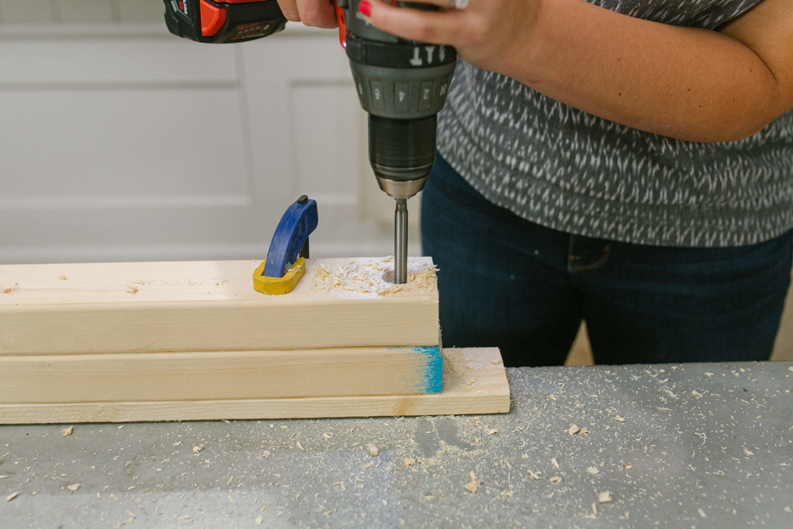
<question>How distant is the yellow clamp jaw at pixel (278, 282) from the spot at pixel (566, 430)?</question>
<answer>Straight line: 273 millimetres.</answer>
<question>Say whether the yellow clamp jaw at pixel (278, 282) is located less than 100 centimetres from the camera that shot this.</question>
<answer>Yes</answer>
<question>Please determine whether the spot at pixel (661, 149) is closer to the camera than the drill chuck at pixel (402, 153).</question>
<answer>No</answer>
